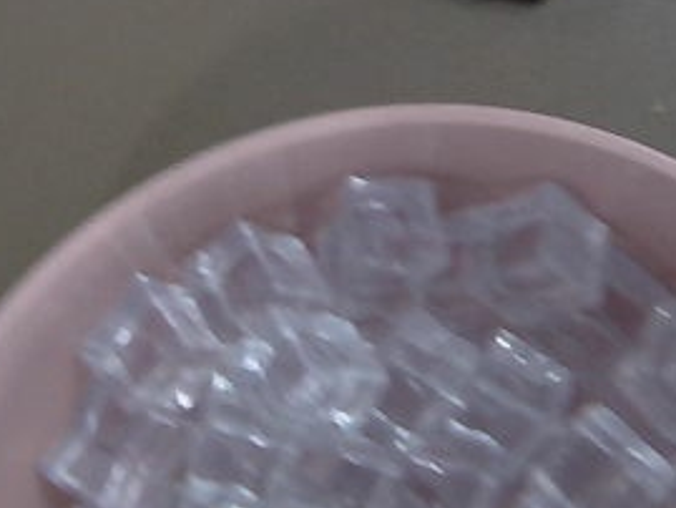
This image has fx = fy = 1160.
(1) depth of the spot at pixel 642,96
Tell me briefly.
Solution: Estimated at 31.1 cm.
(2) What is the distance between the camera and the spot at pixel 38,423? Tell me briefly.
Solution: That's 24.7 cm.
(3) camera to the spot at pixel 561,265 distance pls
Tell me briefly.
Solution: Close to 24.4 cm.
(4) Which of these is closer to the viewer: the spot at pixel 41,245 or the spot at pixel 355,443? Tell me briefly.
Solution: The spot at pixel 355,443 is closer.
